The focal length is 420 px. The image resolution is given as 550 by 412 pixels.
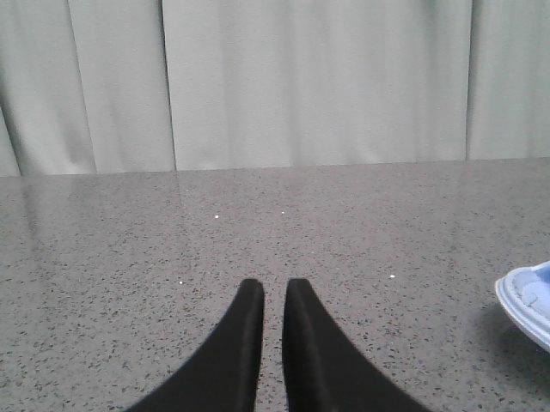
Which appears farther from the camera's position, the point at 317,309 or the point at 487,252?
the point at 487,252

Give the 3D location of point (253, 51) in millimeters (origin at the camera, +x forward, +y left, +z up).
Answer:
(580, 30, 187)

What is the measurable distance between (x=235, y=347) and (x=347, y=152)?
57.6 cm

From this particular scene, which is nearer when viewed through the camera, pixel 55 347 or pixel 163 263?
pixel 55 347

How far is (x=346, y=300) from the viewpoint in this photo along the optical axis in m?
0.298

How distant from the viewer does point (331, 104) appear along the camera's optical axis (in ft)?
2.033

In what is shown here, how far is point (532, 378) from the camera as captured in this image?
22.6 cm

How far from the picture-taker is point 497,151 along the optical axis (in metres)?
0.631

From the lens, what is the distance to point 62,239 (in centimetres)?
41.2

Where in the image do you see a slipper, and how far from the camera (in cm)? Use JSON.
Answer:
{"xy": [529, 305], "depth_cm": 21.8}

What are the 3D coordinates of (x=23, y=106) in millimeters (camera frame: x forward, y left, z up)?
(612, 360, 117)

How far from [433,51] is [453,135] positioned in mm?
124

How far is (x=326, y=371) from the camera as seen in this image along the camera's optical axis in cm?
7.3

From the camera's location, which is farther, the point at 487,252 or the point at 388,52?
the point at 388,52

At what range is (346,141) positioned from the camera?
63.2cm

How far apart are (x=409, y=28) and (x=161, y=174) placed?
400 mm

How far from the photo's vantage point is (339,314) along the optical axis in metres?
0.284

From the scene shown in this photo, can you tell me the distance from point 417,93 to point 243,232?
0.353 metres
